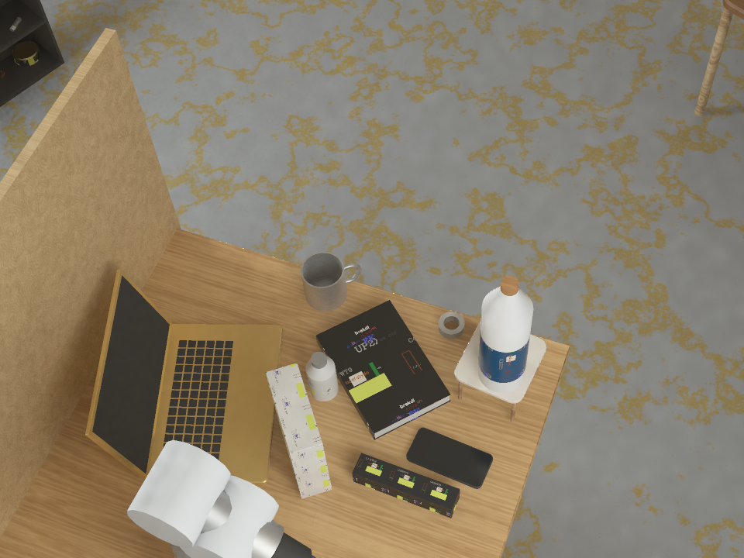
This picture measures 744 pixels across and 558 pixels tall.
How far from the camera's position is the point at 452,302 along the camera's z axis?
3129 millimetres

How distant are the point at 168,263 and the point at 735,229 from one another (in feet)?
5.362

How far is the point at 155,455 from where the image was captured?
2211 mm

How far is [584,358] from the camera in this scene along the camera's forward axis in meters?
3.017

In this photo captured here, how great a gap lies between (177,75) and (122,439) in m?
1.785

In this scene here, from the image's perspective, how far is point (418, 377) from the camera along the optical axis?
7.398ft

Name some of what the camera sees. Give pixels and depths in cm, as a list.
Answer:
- bottle (504, 336): 196.6 cm
- box (406, 485): 211.9 cm

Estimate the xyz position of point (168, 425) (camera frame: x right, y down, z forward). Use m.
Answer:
(-0.396, 0.285, 2.244)

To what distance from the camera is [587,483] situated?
2.830 m

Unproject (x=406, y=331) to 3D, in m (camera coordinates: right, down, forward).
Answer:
(0.069, 0.105, 2.312)

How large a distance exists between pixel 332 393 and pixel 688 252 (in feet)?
4.459

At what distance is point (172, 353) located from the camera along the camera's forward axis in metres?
2.330

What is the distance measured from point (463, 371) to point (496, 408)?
0.126m

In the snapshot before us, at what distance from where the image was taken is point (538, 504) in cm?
280.7

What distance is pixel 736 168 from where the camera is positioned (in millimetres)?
3325

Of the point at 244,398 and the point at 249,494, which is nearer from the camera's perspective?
the point at 249,494

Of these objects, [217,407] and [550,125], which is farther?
[550,125]
